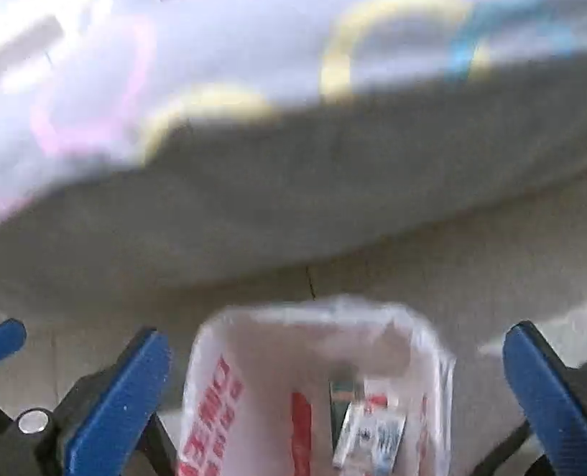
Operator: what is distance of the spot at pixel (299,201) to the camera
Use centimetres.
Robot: 34.4 cm
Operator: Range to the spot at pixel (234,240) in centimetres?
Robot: 38.5 cm
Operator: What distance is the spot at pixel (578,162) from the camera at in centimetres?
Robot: 40.4 cm
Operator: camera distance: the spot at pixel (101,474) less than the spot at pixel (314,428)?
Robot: Yes
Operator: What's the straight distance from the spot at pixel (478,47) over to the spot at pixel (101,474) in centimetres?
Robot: 26.3 cm
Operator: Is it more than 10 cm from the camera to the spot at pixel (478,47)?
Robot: Yes
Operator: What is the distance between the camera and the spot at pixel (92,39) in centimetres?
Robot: 28.0 cm
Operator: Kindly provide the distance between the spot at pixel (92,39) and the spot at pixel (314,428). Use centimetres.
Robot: 50.6 cm
